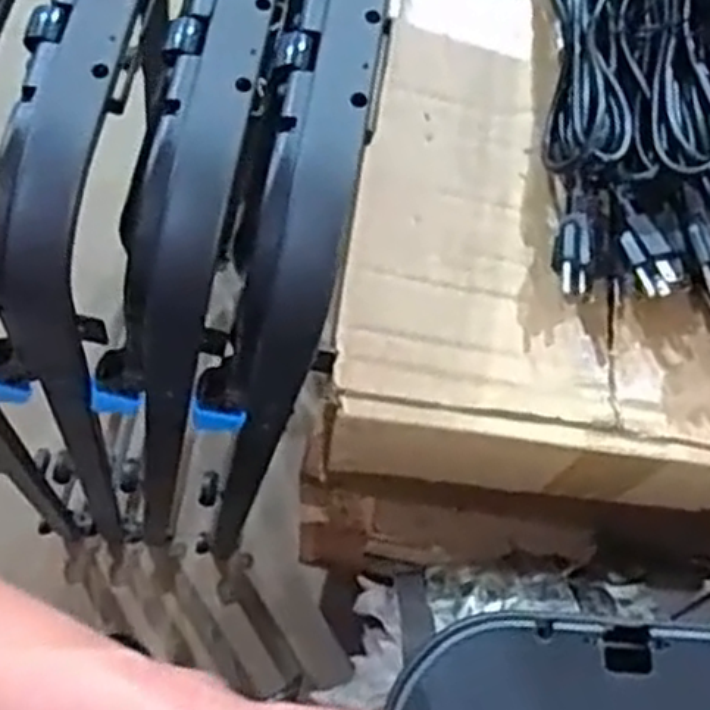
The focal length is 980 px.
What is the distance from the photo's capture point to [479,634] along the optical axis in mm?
540

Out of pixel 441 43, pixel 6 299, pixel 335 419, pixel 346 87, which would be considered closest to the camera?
pixel 346 87

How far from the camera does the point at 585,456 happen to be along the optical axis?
58.1cm

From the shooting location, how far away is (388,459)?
653mm

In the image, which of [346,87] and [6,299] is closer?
[346,87]

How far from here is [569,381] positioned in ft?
1.918

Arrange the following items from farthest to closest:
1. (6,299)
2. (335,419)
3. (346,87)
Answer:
(335,419) > (6,299) > (346,87)

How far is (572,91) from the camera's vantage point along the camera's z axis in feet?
2.037

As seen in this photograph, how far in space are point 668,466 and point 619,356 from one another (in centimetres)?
6.9

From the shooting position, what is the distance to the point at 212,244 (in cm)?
47.5

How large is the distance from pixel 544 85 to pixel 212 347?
28.8 centimetres

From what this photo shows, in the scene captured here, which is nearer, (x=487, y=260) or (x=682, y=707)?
(x=682, y=707)

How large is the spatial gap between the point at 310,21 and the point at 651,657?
37.4 cm

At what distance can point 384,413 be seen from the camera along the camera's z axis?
56.2 cm

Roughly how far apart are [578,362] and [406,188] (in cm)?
14.9

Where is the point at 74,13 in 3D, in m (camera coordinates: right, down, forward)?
(-0.142, -0.173, 0.475)

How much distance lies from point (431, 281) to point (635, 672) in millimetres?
238

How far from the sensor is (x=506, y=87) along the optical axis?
2.114 ft

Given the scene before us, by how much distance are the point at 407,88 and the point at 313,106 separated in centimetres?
18.6

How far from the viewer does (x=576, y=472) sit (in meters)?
0.619

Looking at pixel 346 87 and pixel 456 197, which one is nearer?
pixel 346 87

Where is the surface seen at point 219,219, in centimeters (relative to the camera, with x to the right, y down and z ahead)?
(-6.6, -6.6, 47.0)

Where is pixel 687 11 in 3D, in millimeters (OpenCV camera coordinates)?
(217, -223, 613)
